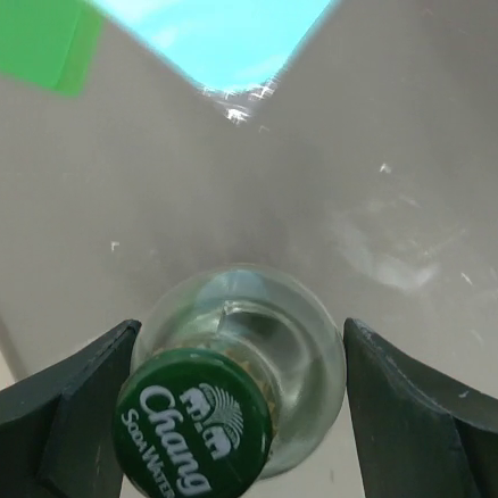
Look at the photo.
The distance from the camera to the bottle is 7 cm.
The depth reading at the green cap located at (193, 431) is 7 cm.
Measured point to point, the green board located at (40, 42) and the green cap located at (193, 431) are 24 cm apart.
